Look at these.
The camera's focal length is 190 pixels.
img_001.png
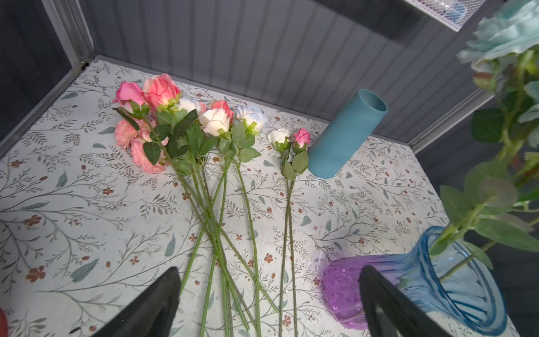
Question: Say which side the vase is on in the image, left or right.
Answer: right

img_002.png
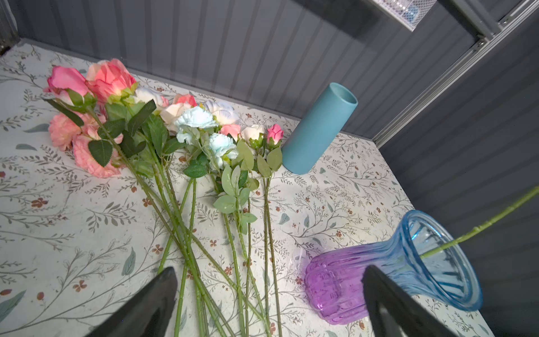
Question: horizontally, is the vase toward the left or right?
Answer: right

